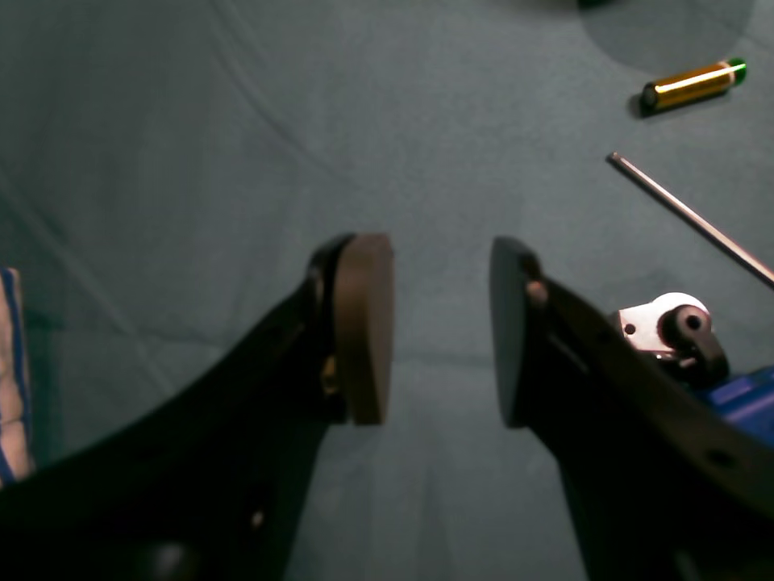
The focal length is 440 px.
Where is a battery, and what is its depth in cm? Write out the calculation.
Pixel: (707, 81)
Opposite edges: (640, 101), (746, 70)
Size in pixels = sqrt((746 - 640)^2 + (101 - 70)^2) = 110 px
True size: about 5.7 cm
Depth = focal length * true size / size in pixels = 440 * 5.7 / 110 = 22.8 cm
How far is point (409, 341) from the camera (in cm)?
21.5
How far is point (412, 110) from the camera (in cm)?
22.9
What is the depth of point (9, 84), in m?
0.228
